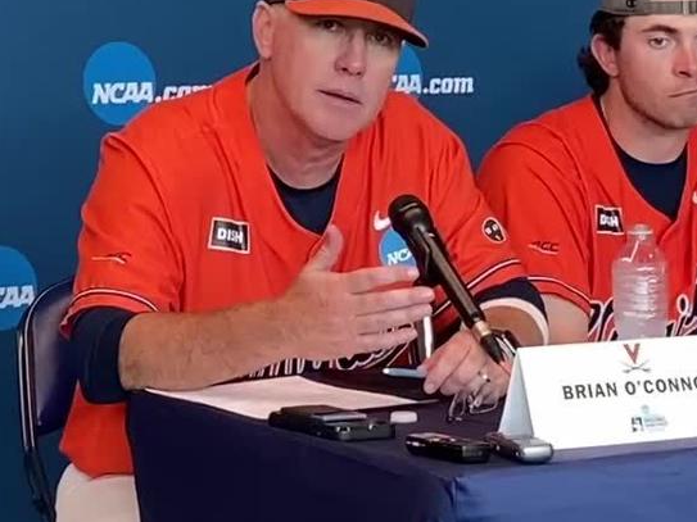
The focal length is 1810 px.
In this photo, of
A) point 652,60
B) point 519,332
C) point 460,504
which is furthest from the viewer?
point 652,60

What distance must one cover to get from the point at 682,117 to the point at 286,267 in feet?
2.39

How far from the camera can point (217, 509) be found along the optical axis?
178 cm

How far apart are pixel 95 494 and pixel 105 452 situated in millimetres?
65

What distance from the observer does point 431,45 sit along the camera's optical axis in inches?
133

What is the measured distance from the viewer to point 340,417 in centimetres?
165

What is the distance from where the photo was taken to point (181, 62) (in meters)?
3.14

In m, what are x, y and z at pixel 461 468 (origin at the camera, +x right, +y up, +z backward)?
(0.09, -0.17, -1.45)

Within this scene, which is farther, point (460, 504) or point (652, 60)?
point (652, 60)

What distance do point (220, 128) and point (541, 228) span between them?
0.61 metres

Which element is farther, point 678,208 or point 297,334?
point 678,208

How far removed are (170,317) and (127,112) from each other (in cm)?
114

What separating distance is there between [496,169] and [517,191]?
8cm

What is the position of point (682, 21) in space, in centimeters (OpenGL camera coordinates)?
(49, 35, -267)

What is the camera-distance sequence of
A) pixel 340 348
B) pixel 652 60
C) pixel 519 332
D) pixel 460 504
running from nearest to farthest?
pixel 460 504, pixel 340 348, pixel 519 332, pixel 652 60

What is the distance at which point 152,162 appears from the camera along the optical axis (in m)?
2.23

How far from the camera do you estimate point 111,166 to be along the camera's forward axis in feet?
7.41

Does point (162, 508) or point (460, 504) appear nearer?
point (460, 504)

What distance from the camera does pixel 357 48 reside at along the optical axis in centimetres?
225

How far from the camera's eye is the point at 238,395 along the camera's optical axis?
1904 mm

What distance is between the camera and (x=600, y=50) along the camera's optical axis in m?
2.78

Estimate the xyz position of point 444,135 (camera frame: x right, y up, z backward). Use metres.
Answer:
(0.13, 0.17, -2.50)

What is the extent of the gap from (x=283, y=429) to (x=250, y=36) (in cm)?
162
